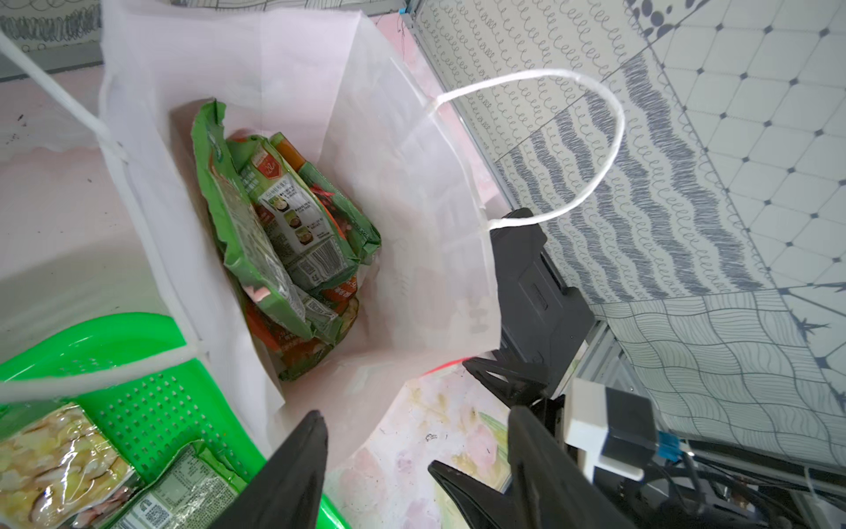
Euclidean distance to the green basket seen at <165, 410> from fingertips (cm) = 31.6
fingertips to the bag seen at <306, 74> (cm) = 20.7
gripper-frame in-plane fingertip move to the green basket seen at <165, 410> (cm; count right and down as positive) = (-24.0, +16.1)
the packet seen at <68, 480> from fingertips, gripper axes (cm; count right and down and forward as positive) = (-27.2, +16.1, +7.0)
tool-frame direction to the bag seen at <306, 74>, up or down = up
